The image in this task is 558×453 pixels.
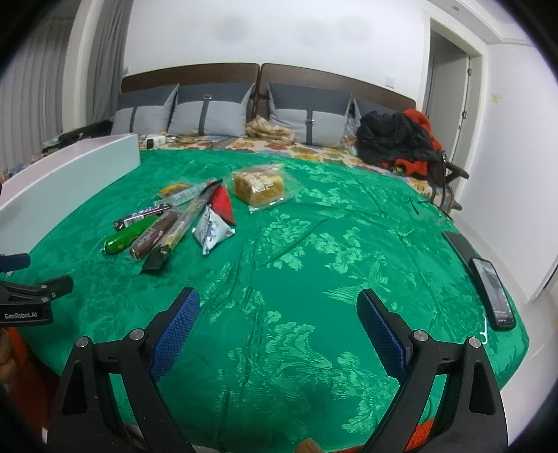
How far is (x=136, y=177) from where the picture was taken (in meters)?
0.45

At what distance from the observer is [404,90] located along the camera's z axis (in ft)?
4.16

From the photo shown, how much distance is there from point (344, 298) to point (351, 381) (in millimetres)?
97

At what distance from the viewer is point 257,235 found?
305mm

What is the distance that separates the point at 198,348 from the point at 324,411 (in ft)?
0.38

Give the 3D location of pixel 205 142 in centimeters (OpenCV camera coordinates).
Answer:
(-39.9, -50.0, 109.9)

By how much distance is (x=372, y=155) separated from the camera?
3.734 ft

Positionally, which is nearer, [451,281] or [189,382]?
[189,382]

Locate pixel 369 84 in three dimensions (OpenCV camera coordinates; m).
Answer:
(0.708, -1.114, 1.249)

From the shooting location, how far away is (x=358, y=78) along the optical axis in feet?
4.17

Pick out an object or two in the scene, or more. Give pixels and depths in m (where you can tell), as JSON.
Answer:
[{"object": "phone", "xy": [494, 293]}, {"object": "cake", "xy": [260, 186], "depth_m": 0.344}]

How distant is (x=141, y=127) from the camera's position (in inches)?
48.59

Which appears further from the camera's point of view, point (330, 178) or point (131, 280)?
point (330, 178)

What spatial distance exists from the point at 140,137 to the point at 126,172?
108.0cm

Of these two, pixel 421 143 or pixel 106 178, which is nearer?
pixel 106 178

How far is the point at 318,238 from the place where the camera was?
316mm

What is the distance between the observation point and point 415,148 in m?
1.03

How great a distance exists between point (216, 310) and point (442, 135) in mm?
2822
